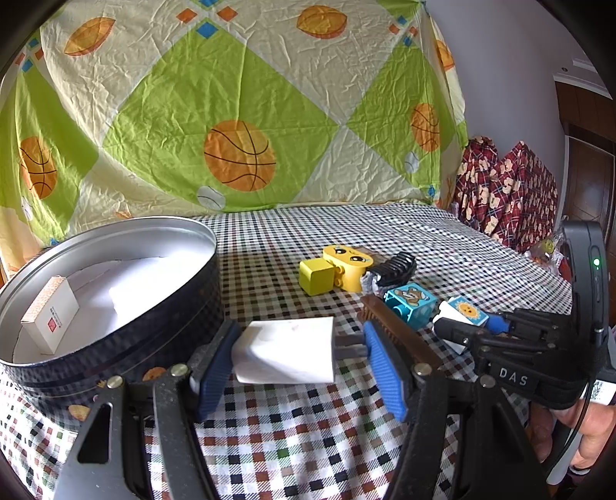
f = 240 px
- the sheet at (x=270, y=441) camera distance: 0.10 metres.
- the yellow block at (x=315, y=271) width estimate: 0.04 metres.
- the yellow block at (x=315, y=271) depth: 0.23 metres.
